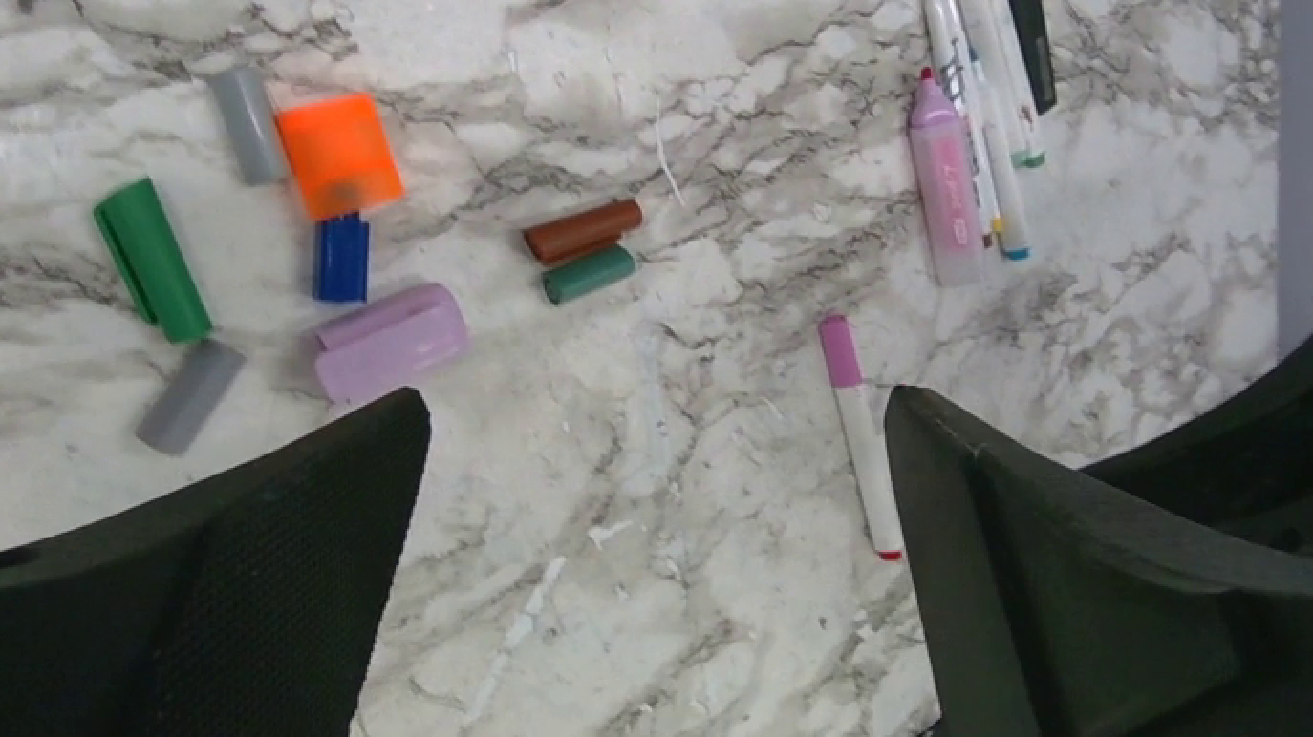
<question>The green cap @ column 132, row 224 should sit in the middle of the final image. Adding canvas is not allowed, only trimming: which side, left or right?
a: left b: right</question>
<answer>b</answer>
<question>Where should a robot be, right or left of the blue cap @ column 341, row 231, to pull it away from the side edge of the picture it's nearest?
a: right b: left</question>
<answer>a</answer>
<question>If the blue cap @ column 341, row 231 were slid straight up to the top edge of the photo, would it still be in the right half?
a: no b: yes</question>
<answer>a</answer>
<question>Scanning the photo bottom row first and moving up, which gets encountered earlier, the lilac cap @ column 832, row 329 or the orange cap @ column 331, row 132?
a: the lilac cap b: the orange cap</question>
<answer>a</answer>
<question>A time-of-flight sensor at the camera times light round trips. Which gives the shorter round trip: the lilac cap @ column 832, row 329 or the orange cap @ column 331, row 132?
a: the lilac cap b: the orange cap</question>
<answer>b</answer>
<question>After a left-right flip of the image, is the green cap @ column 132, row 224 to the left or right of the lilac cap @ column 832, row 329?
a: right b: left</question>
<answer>a</answer>
